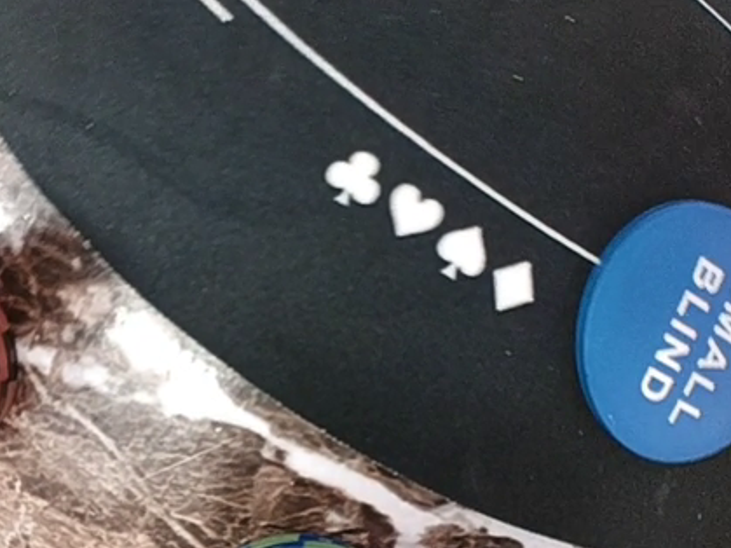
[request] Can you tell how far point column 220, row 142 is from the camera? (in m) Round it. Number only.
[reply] 0.10
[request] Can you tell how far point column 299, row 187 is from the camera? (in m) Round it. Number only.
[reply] 0.10
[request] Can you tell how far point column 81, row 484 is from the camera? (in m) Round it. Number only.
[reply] 0.11
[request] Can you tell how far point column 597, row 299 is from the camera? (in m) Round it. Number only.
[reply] 0.10
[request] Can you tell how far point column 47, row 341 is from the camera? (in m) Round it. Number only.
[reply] 0.10
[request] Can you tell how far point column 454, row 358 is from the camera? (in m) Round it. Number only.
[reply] 0.10
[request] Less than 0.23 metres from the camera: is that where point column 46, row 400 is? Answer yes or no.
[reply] Yes
